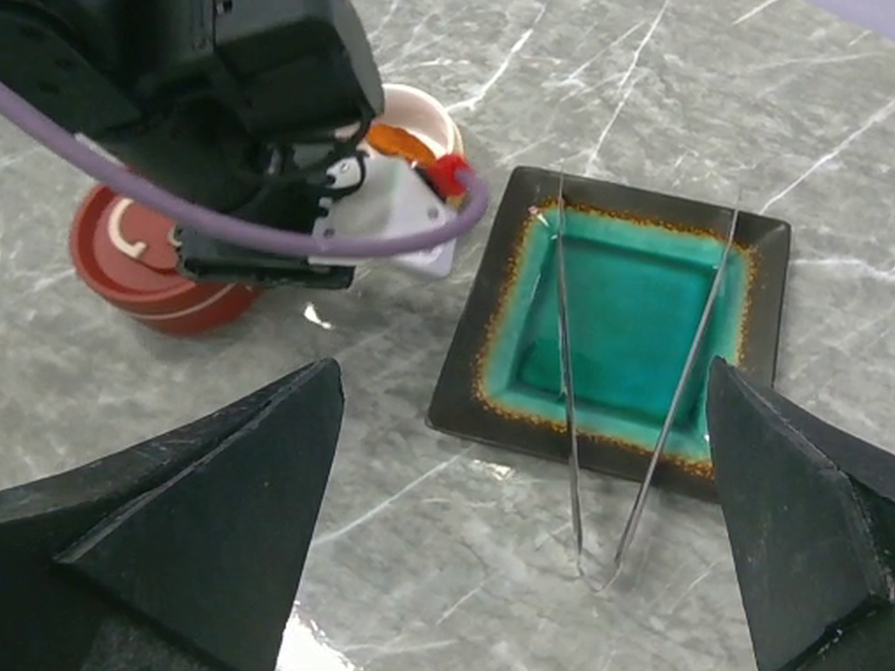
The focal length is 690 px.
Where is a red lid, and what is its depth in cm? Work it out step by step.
Pixel: (123, 252)
Edges: (77, 211), (219, 326)
Apparent size = sqrt((219 - 77)**2 + (326 - 211)**2) = 183 px
True size ~ 11.5 cm
Distance from the camera = focal length * true size / apparent size = 690 * 11.5 / 183 = 43.4 cm
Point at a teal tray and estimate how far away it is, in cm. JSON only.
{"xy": [643, 250], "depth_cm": 49.4}
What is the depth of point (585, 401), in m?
0.447
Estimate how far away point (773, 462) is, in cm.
10.4
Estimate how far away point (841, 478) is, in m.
0.084
